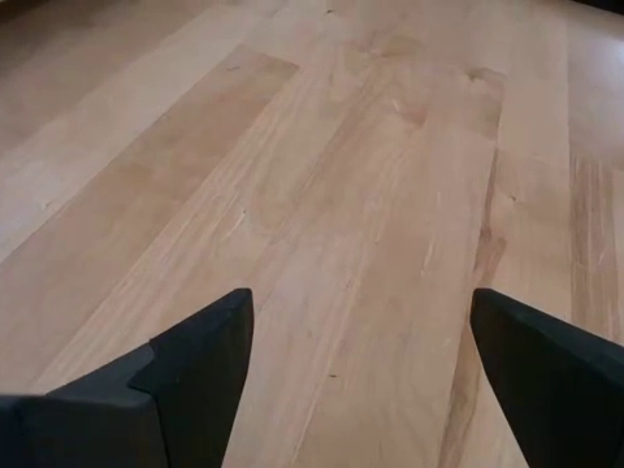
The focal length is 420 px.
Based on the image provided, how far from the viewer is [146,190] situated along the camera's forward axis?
206 mm

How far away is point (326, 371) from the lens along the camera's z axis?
16.0cm

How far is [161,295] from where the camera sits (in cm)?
17.2

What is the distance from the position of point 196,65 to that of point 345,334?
0.673 feet

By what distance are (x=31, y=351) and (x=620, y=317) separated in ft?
0.814

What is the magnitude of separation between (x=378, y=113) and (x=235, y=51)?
110mm

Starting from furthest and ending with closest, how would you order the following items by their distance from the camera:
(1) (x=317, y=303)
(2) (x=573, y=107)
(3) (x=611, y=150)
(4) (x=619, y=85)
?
1. (4) (x=619, y=85)
2. (2) (x=573, y=107)
3. (3) (x=611, y=150)
4. (1) (x=317, y=303)

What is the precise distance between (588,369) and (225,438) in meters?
0.071

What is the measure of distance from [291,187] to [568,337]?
16.0 cm

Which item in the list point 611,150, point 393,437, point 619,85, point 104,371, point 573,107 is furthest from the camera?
point 619,85

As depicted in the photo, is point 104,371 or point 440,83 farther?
point 440,83

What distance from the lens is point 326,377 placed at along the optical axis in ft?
0.520

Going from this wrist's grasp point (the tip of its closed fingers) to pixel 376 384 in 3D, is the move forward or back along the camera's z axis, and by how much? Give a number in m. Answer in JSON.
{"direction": "forward", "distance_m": 0.050}

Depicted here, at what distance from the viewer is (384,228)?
20.9 centimetres

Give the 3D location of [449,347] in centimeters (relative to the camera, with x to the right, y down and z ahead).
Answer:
(5.7, 4.7, 17.2)

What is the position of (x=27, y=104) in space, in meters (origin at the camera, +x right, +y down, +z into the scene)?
(-0.157, -0.071, 0.234)

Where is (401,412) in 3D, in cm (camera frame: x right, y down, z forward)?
(3.3, 6.6, 15.3)

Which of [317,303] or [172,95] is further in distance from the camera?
[172,95]

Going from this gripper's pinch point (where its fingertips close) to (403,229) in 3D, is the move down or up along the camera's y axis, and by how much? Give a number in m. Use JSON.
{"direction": "up", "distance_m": 0.023}

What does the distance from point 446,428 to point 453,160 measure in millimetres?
154

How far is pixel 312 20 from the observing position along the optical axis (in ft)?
1.103

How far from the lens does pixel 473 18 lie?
37.6 centimetres

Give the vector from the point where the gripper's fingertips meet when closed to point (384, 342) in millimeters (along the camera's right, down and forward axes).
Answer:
(17, 24, 61)

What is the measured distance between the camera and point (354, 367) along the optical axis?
16.2cm

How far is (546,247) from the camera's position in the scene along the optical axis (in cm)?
21.4

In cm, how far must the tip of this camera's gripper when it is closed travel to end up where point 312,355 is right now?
6.2

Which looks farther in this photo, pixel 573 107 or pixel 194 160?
pixel 573 107
